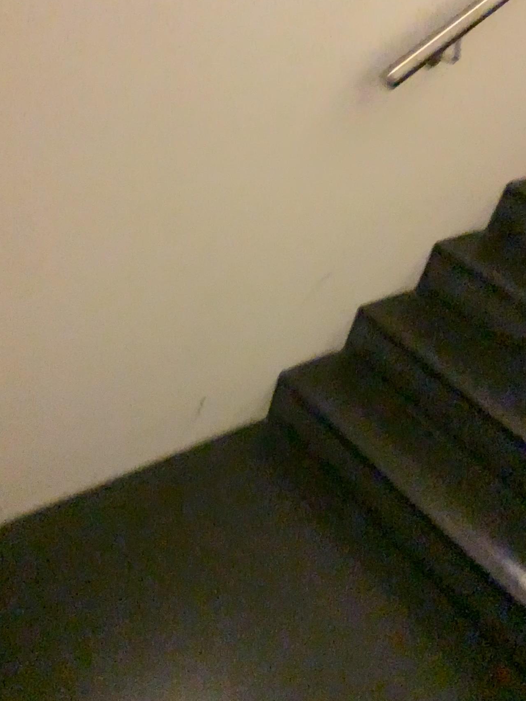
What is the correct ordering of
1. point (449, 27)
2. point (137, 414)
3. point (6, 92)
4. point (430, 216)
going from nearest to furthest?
1. point (6, 92)
2. point (449, 27)
3. point (137, 414)
4. point (430, 216)

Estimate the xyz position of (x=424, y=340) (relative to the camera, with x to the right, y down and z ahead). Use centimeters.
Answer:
(46, -3, 185)

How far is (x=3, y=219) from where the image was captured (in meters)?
1.06

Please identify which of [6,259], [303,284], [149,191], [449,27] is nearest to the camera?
[6,259]

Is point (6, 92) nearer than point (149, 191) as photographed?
Yes

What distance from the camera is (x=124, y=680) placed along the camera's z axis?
1276 millimetres

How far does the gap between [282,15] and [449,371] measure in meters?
1.03

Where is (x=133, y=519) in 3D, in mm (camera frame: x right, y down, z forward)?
(-309, 406, 1573)

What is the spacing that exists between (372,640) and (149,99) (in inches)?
47.5

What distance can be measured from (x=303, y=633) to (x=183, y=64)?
3.83ft

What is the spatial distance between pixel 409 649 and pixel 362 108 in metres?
1.20

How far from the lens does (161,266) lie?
1.34 metres

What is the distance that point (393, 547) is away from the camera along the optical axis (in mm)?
1663

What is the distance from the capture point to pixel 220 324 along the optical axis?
1.60 meters

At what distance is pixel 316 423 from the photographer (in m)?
1.87

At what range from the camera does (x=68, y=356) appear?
134 centimetres

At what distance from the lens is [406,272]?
2006mm

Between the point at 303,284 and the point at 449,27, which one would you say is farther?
the point at 303,284

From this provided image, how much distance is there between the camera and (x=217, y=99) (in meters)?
1.18

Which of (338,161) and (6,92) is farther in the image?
(338,161)

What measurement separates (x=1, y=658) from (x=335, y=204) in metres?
1.21

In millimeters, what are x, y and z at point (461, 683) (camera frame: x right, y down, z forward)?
(433, 726, 1420)

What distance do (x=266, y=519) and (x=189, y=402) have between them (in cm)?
36
